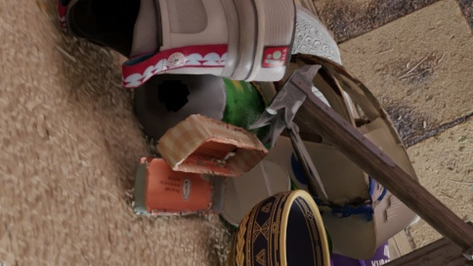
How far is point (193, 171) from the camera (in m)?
0.620
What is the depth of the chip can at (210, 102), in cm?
75.1
